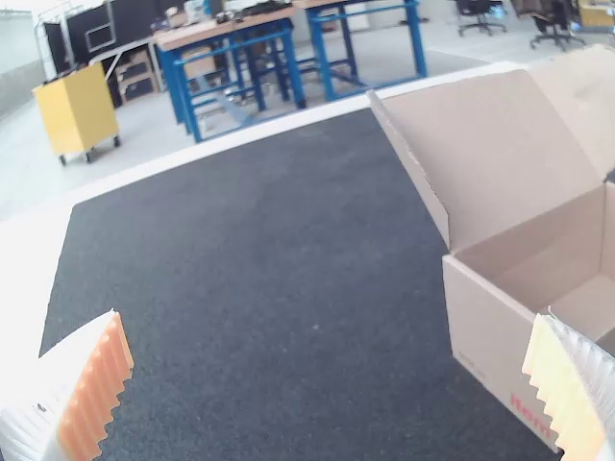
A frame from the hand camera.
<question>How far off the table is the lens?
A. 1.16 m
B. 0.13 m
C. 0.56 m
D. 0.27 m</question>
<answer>D</answer>
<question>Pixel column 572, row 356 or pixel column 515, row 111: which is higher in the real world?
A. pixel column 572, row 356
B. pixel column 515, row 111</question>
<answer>A</answer>
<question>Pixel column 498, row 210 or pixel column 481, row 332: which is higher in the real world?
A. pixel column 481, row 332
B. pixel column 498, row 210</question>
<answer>B</answer>
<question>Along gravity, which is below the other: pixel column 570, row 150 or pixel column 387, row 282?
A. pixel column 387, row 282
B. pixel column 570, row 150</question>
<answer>A</answer>
